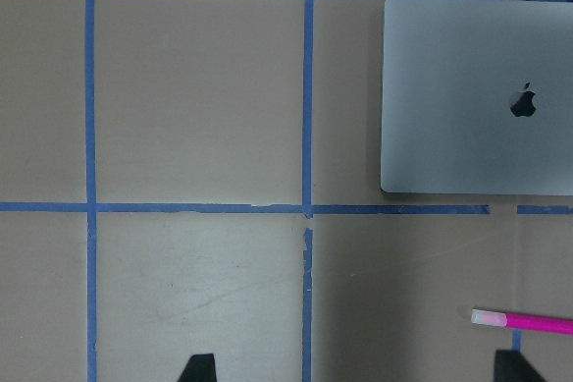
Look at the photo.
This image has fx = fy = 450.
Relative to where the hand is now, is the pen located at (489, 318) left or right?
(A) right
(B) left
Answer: (A)
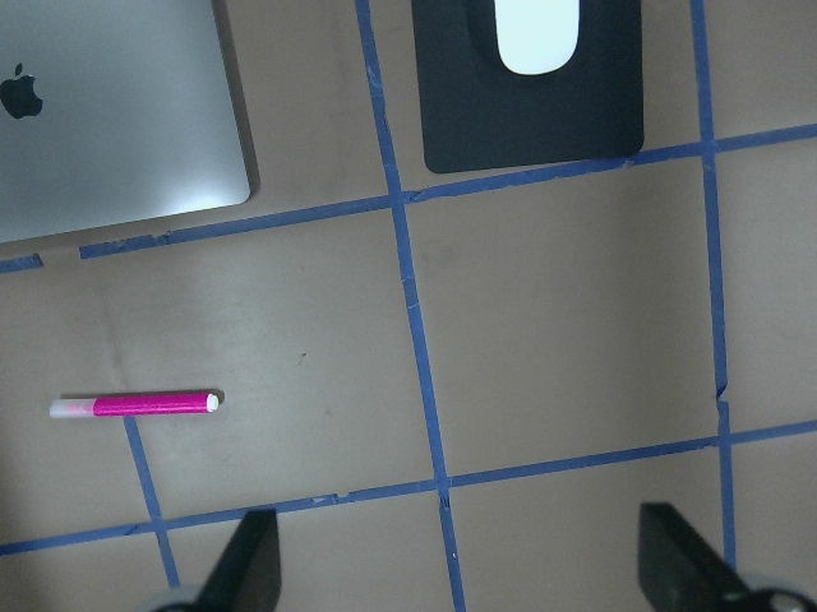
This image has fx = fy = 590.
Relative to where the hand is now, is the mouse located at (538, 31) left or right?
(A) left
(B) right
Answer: (B)
